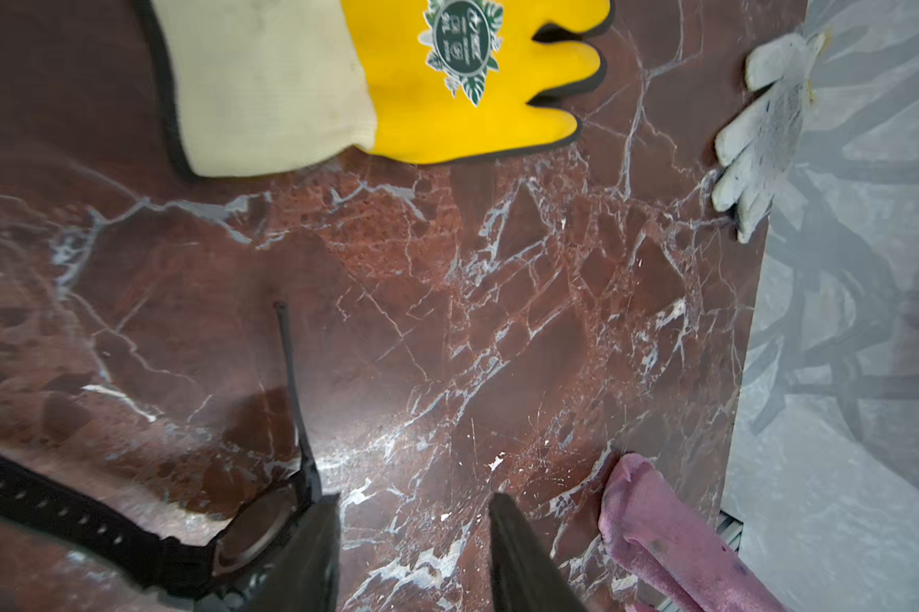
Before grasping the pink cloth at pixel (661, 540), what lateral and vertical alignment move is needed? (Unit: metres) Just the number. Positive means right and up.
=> [+0.195, -0.189]
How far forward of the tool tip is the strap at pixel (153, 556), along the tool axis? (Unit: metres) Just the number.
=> 0.020
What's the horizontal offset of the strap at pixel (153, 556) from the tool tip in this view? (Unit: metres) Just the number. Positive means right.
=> -0.102
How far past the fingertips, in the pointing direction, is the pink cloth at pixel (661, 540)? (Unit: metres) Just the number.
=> 0.111
